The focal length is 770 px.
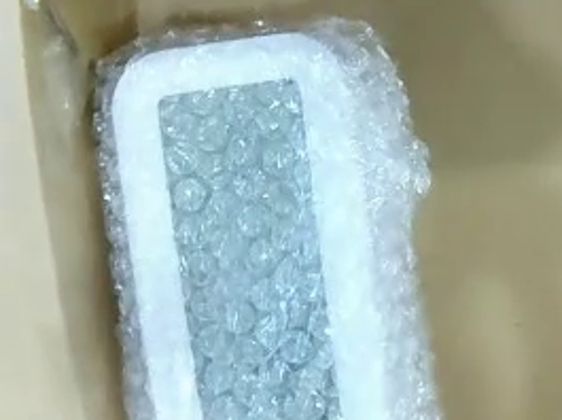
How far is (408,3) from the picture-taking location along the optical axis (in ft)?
0.833

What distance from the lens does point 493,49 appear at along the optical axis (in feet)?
0.830

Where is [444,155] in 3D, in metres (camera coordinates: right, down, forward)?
(0.056, -0.019, 0.263)

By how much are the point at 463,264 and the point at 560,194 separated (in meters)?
0.043

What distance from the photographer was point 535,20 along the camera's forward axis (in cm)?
24.9

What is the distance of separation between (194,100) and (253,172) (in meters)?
0.026

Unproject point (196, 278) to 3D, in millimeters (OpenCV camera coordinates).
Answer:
(-24, 19, 216)

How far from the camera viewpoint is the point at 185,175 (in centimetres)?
21.5

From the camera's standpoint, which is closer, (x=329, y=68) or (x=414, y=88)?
(x=329, y=68)

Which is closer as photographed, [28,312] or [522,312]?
[28,312]

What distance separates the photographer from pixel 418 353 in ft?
0.728

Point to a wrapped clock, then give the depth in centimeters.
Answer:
(266,266), 21.5 centimeters

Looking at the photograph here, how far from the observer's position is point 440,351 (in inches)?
10.85

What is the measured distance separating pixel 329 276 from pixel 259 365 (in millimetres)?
33

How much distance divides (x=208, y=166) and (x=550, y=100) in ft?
0.401

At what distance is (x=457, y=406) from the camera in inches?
10.97

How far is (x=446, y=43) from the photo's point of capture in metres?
0.255
